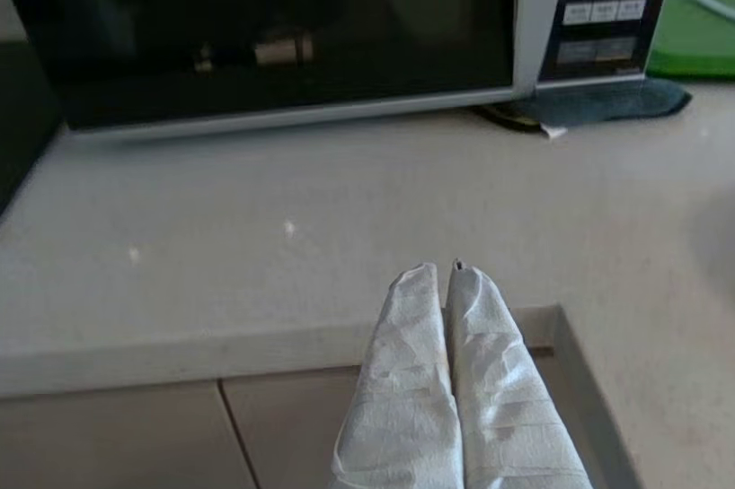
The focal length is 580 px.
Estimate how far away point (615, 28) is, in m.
0.442
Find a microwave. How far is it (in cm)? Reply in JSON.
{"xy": [167, 62], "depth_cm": 42.6}
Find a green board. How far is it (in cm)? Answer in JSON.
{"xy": [706, 47], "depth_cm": 55.9}
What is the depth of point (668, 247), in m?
0.366
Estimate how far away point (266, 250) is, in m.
0.391
